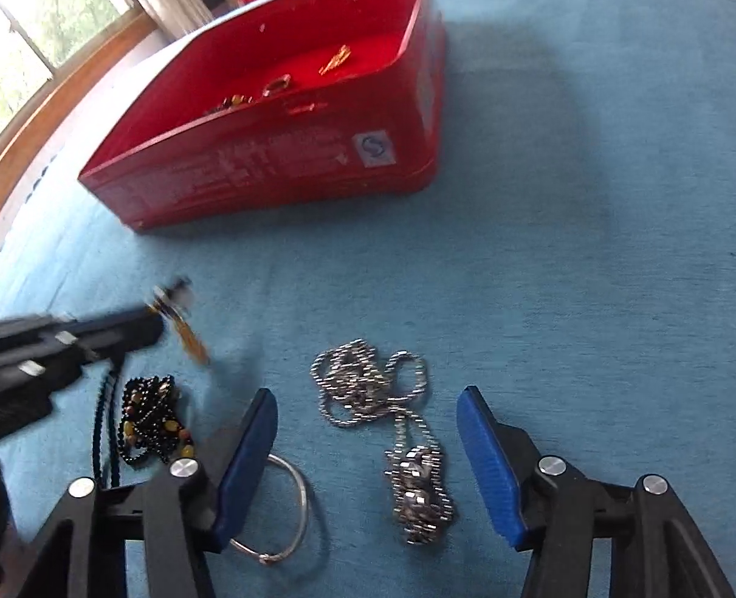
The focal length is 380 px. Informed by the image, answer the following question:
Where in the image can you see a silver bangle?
(282,510)

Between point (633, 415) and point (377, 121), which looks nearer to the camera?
point (633, 415)

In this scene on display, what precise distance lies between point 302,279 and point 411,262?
0.052 meters

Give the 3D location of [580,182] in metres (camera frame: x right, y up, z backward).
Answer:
(0.100, 0.055, -0.150)

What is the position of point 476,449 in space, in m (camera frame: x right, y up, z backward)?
(0.030, -0.042, -0.096)

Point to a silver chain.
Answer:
(361, 376)

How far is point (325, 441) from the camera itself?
13.6cm

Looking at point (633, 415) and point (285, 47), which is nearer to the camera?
point (633, 415)

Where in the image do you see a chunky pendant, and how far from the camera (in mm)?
(419, 491), 115 mm

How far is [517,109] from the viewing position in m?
0.183

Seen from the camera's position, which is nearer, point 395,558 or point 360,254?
point 395,558

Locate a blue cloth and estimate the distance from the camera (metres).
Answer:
[611,248], 0.132 metres

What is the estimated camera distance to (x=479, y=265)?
149 millimetres

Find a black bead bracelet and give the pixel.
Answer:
(155, 422)

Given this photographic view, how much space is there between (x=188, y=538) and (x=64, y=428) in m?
0.232

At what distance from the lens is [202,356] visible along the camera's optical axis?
0.170m

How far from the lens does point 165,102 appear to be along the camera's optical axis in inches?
10.87

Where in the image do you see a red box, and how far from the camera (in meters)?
[270, 169], 0.174 meters

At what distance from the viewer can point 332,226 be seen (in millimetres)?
183

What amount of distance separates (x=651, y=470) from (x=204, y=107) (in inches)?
17.01

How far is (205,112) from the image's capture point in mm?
316

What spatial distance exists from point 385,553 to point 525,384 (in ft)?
0.259

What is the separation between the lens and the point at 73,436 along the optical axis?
0.597ft
